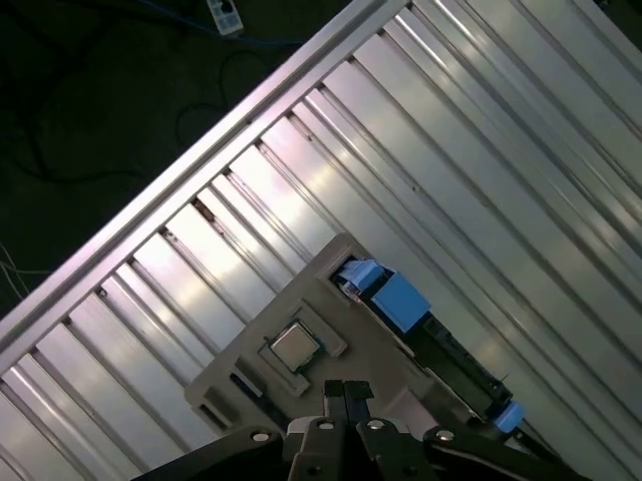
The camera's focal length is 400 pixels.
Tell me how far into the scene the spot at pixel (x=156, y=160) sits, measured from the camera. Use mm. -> 1203
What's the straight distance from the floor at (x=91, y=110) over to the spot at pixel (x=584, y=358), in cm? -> 135.8
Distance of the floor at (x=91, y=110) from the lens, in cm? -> 119.8
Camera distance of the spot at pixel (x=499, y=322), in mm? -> 372
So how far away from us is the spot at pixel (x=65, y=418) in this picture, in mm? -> 356
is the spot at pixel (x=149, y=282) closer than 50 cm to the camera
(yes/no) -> yes
